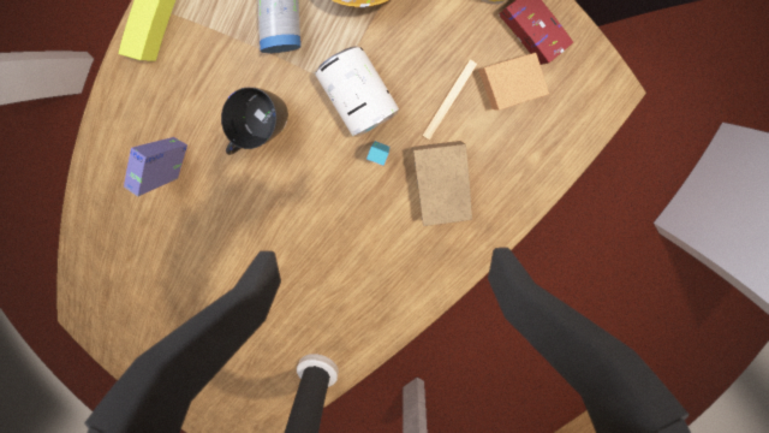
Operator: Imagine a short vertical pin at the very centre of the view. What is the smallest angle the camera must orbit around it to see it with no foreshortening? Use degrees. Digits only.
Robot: 70
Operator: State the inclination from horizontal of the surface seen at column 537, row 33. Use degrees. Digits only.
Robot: 1
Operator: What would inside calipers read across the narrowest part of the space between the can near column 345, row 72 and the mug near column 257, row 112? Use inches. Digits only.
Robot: 2.6
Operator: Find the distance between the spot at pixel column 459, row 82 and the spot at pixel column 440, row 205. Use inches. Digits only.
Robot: 7.3
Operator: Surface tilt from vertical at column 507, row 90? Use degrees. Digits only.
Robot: 90
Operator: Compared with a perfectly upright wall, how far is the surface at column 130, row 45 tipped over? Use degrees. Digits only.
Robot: 90
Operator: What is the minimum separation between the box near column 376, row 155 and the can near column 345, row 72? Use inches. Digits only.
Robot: 0.8
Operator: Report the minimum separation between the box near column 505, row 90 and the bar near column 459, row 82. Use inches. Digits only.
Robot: 0.3
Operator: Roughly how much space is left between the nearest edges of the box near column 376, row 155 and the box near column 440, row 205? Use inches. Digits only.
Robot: 1.3
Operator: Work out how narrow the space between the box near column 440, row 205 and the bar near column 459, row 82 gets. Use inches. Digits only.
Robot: 0.3
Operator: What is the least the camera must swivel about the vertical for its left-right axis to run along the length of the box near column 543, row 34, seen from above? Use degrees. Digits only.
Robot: 47
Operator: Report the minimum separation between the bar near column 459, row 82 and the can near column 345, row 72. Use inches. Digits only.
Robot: 2.1
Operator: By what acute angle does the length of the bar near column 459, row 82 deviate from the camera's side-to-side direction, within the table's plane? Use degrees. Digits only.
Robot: 60
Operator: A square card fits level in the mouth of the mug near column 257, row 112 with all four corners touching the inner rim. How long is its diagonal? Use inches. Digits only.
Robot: 3.4
